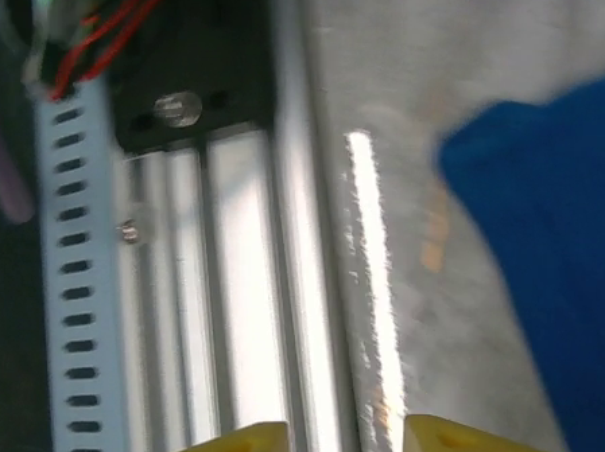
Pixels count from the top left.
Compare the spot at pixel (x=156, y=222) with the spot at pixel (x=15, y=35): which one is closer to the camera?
The spot at pixel (x=156, y=222).

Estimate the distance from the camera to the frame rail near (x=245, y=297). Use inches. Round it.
7 inches.

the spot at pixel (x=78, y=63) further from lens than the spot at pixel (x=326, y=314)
Yes.

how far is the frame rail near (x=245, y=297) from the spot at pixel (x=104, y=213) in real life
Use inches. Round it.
3 inches.

